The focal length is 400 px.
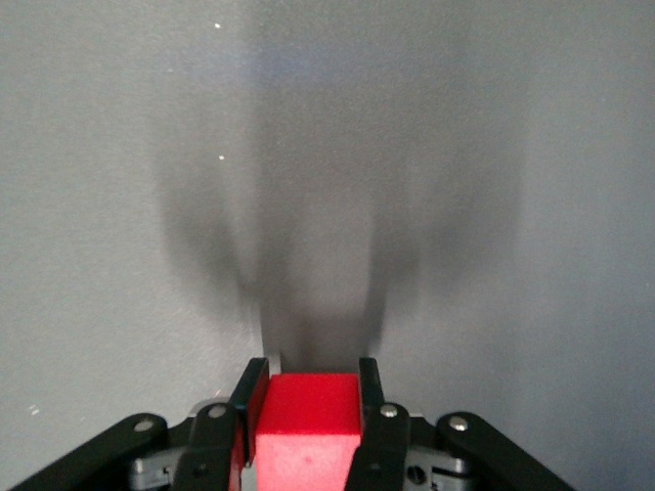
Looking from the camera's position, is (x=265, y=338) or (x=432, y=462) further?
(x=265, y=338)

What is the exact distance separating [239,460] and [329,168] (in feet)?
0.343

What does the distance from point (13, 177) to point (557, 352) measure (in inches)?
9.36

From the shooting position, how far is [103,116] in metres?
0.142

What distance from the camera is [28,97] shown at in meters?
0.139

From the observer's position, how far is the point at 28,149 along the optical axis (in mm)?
143

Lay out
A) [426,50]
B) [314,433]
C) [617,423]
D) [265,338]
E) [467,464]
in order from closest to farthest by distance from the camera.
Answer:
[467,464]
[314,433]
[426,50]
[265,338]
[617,423]

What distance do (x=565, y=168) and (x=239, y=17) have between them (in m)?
0.141

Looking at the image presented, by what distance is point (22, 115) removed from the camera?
0.140 metres

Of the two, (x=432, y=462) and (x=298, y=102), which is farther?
(x=298, y=102)

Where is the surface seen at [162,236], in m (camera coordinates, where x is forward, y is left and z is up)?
(0.154, 0.066, 0.004)

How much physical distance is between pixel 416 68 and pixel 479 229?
0.070 metres

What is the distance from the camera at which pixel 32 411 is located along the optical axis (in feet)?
0.543

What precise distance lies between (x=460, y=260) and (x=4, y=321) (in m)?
0.187

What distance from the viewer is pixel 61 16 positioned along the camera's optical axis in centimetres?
13.4

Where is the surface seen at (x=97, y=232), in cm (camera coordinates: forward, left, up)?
(15.2, 9.0, 0.6)

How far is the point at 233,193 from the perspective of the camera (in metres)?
0.153

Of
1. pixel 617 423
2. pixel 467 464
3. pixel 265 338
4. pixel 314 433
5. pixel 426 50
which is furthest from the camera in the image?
pixel 617 423

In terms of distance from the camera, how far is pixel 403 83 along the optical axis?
150 millimetres

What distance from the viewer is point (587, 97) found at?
15.7cm

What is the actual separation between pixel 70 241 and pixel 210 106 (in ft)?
0.247

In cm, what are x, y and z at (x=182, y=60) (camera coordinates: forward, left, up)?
(14.1, 5.3, 6.7)

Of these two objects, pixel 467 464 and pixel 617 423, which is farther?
pixel 617 423
